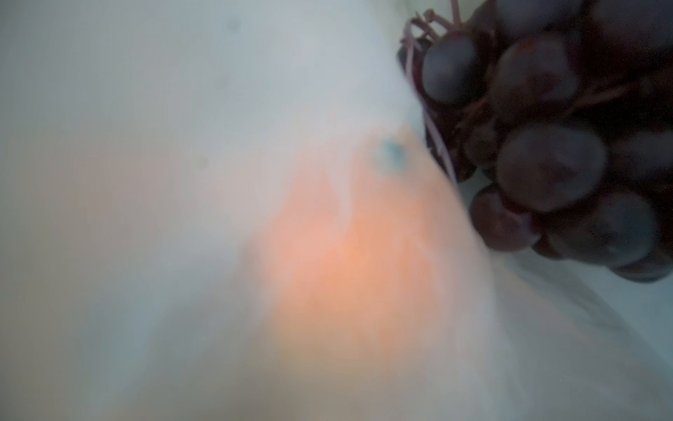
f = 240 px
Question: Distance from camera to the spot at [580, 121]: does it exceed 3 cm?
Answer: yes

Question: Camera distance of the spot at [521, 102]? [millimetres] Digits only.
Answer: 60

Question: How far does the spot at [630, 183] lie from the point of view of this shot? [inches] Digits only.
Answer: 2.1

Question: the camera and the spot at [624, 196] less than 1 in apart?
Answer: no

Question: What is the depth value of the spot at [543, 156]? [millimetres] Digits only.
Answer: 56

